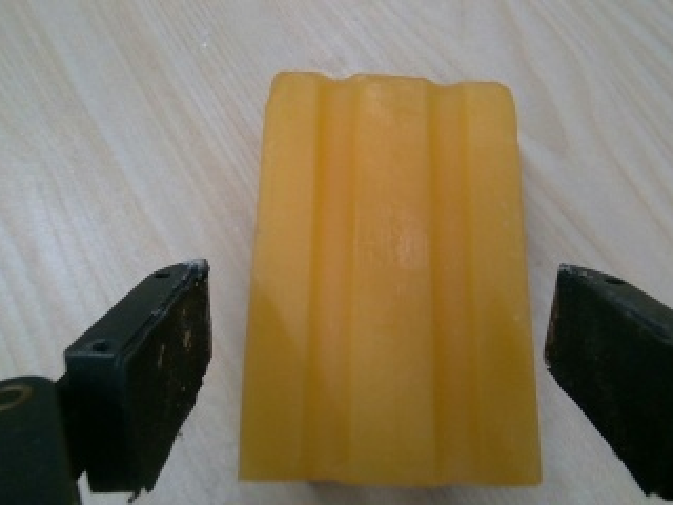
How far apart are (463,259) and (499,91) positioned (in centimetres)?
5.2

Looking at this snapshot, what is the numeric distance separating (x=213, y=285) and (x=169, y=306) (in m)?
0.07

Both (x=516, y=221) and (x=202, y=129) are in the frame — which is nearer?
(x=516, y=221)

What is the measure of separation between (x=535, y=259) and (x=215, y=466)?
0.392 ft

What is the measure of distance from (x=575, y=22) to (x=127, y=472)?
0.20 metres

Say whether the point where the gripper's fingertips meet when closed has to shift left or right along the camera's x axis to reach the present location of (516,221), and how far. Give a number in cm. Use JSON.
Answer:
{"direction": "right", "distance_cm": 4.0}

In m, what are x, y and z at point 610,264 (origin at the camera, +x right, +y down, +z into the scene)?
(0.092, 0.004, 0.153)

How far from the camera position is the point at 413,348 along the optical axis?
113mm

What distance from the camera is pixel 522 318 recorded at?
0.380 ft

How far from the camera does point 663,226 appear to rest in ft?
0.52

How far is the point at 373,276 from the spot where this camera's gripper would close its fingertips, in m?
0.005

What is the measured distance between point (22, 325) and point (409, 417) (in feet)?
0.39

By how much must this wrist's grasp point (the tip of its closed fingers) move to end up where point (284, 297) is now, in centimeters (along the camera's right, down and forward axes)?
(-2.1, 0.5, 0.2)

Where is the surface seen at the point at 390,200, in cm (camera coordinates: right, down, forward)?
(1.4, -1.4, 12.2)

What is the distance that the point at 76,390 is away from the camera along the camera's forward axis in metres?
0.06

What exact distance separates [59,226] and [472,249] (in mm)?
129

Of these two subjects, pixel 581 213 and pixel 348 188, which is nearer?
pixel 348 188

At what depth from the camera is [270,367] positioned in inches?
4.34

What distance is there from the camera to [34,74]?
0.16 metres

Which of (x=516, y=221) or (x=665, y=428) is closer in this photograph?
(x=665, y=428)

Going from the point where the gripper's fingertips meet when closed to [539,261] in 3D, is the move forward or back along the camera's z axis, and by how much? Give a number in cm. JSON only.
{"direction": "forward", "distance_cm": 4.0}

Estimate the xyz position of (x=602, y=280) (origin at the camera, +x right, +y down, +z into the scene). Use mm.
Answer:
(49, 5, 84)

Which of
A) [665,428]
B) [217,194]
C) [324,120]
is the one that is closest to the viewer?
[665,428]

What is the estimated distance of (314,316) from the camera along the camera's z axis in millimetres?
114

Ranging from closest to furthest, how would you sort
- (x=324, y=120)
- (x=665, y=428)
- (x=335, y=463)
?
(x=665, y=428) → (x=335, y=463) → (x=324, y=120)

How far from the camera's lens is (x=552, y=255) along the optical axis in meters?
0.15

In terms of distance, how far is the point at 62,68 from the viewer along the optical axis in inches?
6.33
